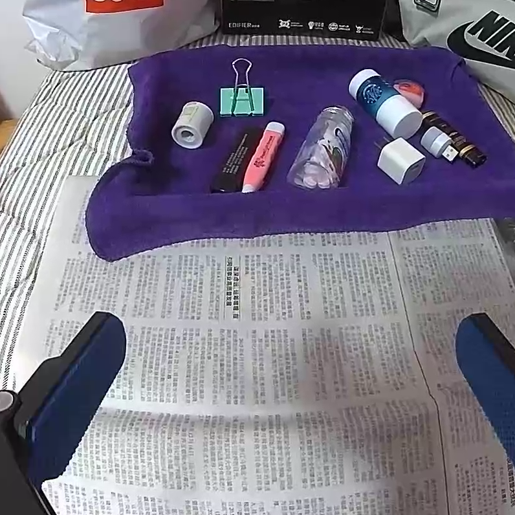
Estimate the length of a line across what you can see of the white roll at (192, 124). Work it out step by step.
Real size ≈ 4.2 cm
Edges: (182, 147), (203, 103)
Size in the image = sqrt((203 - 182)^2 + (147 - 103)^2) = 49 px
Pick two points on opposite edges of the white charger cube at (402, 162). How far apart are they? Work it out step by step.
Real size ≈ 3.8 cm
Edges: (383, 147), (418, 175)
Size in the image = sqrt((418 - 383)^2 + (175 - 147)^2) = 45 px
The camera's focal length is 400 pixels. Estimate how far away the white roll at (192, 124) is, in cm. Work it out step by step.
Depth = focal length * real size / size in the image = 400 * 4.2 / 49 = 34.3 cm
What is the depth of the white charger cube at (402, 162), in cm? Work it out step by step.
Depth = focal length * real size / size in the image = 400 * 3.8 / 45 = 33.8 cm
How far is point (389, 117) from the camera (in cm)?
34.5
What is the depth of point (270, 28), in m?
0.48
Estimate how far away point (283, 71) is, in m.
0.41
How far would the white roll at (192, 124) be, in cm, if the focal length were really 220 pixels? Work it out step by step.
Depth = focal length * real size / size in the image = 220 * 4.2 / 49 = 18.9 cm
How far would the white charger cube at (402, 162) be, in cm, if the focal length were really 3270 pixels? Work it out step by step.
Depth = focal length * real size / size in the image = 3270 * 3.8 / 45 = 276.1 cm
